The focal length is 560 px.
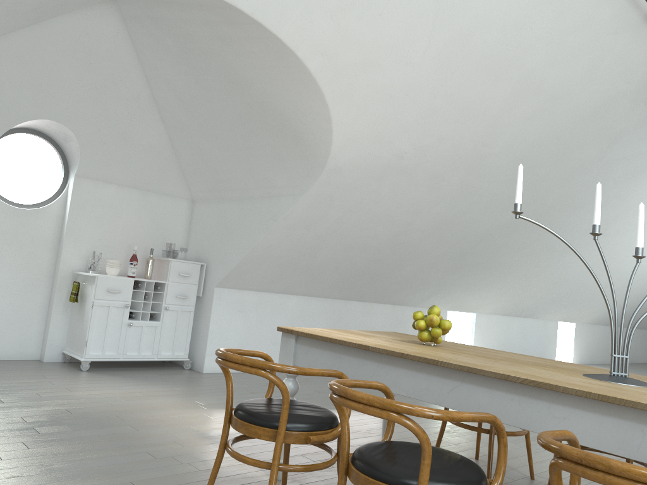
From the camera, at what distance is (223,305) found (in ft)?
19.9

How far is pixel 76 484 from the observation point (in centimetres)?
260

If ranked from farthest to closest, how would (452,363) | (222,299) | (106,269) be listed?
(222,299)
(106,269)
(452,363)

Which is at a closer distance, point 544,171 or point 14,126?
point 14,126

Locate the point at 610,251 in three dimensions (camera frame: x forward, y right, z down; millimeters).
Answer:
(9197, 4716, 426)

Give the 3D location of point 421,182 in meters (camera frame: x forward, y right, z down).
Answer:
(5.63, 0.98, -0.44)

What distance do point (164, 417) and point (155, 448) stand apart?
718 millimetres

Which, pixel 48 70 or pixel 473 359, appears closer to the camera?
pixel 473 359

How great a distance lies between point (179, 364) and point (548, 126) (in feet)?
15.3

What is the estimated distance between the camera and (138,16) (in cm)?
449

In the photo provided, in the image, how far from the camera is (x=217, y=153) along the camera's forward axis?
559 cm

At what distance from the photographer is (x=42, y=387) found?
14.6 feet

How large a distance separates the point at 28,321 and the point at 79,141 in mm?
1856

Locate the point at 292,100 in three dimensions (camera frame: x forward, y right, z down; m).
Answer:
(4.44, -0.25, -1.00)

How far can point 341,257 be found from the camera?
20.9ft

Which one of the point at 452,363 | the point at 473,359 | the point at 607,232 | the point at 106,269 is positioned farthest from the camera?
the point at 607,232

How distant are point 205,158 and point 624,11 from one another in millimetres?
3991

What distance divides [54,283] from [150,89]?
2.18 metres

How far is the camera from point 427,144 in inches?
203

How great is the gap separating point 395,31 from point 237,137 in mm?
1939

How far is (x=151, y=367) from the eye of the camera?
5.88 m

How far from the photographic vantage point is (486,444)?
14.0ft

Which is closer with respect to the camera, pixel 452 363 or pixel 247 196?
pixel 452 363
